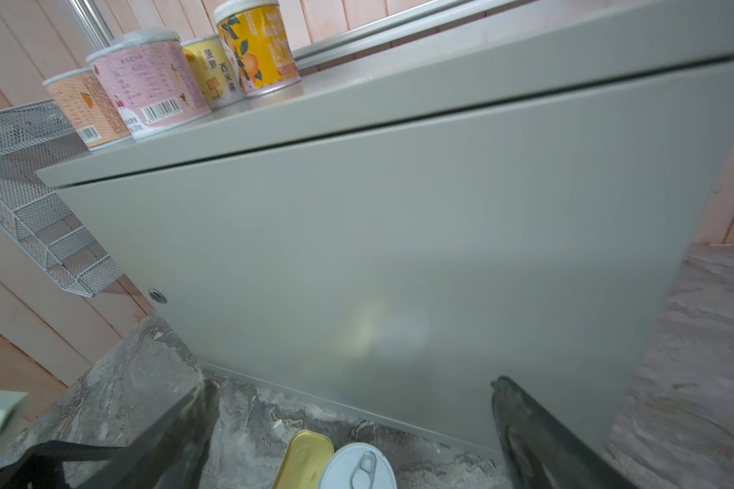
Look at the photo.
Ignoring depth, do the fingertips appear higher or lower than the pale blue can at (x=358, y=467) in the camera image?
The fingertips are higher in the camera image.

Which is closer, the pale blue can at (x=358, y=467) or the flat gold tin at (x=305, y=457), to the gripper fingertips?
Of the flat gold tin at (x=305, y=457) and the pale blue can at (x=358, y=467), the fingertips are closer to the pale blue can.

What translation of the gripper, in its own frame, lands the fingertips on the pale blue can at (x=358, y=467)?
In the end effector's own frame, reaching the pale blue can at (x=358, y=467) takes a move of 0.007 m to the right, 0.214 m down and 0.080 m forward.

